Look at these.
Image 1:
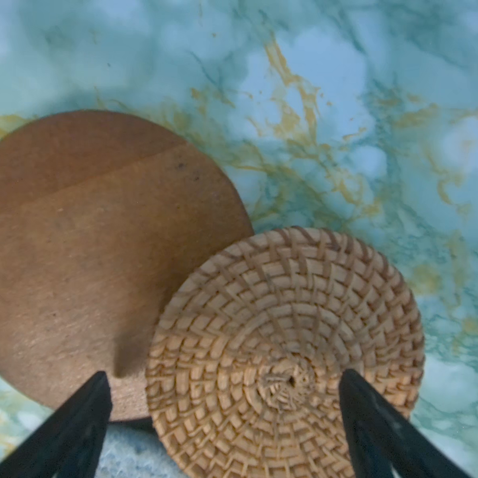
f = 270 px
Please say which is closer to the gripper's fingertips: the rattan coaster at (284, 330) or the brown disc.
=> The rattan coaster.
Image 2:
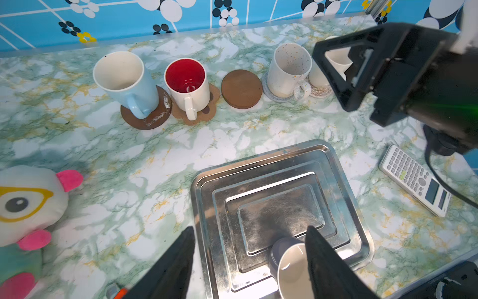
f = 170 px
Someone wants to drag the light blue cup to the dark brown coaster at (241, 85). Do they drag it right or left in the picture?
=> Right.
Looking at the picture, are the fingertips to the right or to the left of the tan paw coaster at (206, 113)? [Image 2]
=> Right.
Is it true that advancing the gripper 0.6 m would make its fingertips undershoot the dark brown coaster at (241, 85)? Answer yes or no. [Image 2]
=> No.
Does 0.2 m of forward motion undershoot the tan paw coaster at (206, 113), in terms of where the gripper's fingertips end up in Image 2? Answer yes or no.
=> Yes.
